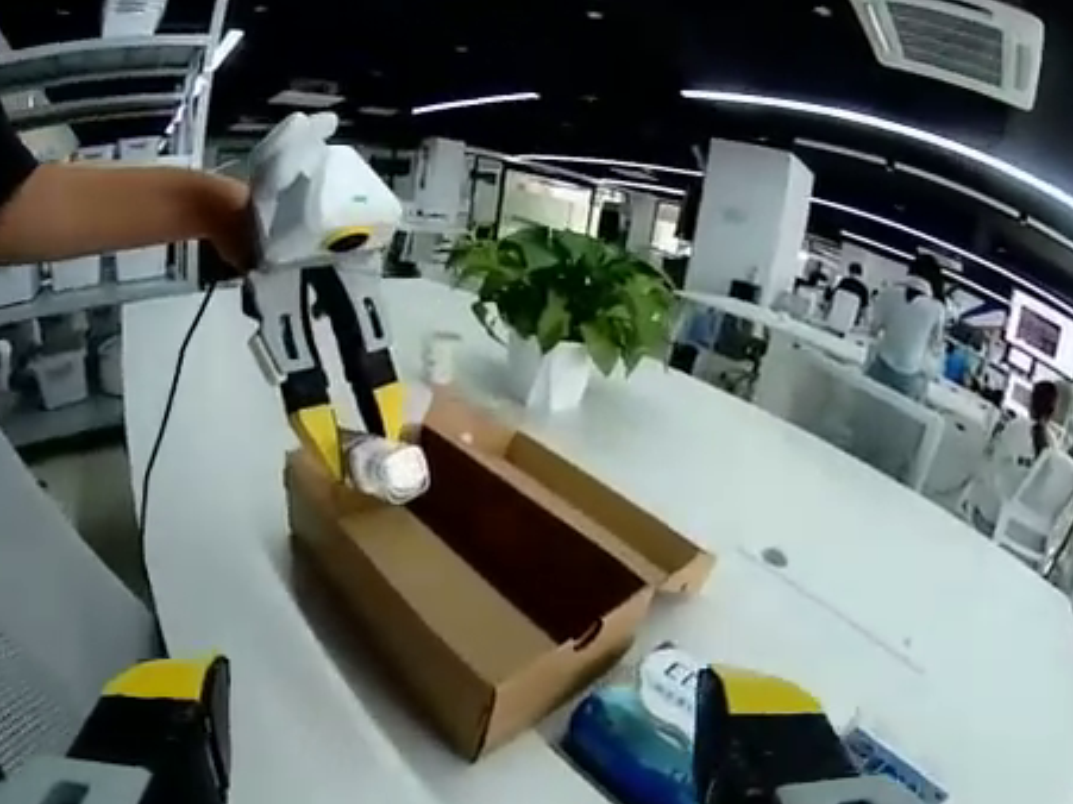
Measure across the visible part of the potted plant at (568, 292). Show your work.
True size ≈ 25.0 cm
Opposite edges: (534, 227), (611, 373)
Size in pixels = sqrt((611 - 534)^2 + (373 - 227)^2) = 165 px
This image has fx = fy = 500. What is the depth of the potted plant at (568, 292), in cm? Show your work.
Depth = focal length * true size / size in pixels = 500 * 25.0 / 165 = 75.8 cm
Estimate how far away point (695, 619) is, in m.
0.417
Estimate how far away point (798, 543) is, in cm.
54.2
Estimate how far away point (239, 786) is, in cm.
23.0
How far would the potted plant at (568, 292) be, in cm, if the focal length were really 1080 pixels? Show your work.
Depth = focal length * true size / size in pixels = 1080 * 25.0 / 165 = 163.6 cm
